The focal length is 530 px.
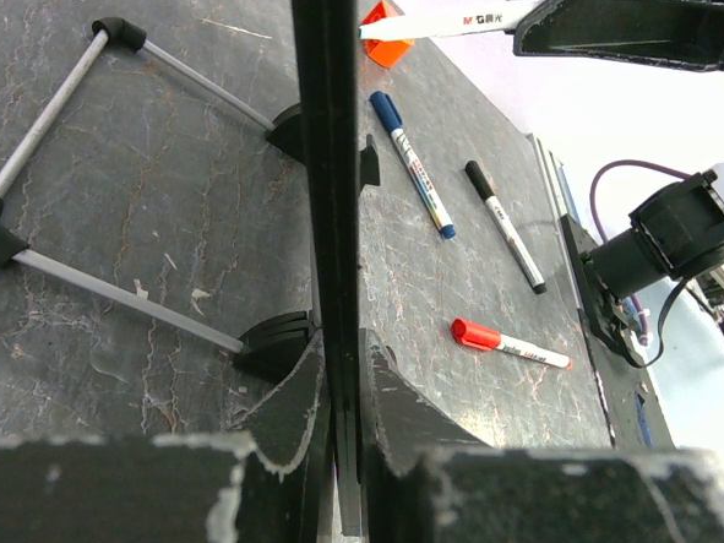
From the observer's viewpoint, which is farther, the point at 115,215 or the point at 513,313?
the point at 513,313

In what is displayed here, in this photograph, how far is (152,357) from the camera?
0.183m

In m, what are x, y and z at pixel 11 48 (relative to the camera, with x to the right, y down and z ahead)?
(-0.142, -0.091, 0.212)

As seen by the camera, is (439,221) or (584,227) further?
(584,227)

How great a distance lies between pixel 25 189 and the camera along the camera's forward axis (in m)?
0.183

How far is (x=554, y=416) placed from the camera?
1.198 feet

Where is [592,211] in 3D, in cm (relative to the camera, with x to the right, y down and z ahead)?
(34.2, -8.9, 79.1)

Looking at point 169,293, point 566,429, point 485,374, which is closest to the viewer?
point 169,293

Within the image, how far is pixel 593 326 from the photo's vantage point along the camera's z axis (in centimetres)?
51.5

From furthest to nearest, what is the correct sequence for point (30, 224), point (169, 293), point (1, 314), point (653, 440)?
point (653, 440)
point (169, 293)
point (30, 224)
point (1, 314)

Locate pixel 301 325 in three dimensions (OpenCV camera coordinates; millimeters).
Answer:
(-24, 21, 207)

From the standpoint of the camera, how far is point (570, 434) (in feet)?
1.206

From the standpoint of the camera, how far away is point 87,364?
16.6 cm

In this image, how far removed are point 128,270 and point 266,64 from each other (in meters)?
0.209

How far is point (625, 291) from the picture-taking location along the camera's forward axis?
564 millimetres

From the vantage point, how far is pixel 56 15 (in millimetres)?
240

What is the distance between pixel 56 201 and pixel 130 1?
0.506 ft

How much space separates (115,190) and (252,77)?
0.151 meters

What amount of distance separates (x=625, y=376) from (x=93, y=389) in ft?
1.590

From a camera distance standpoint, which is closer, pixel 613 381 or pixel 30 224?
pixel 30 224

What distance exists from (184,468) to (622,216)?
983 millimetres

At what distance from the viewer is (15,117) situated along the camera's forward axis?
0.196 meters

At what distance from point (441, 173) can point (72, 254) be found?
33.9cm
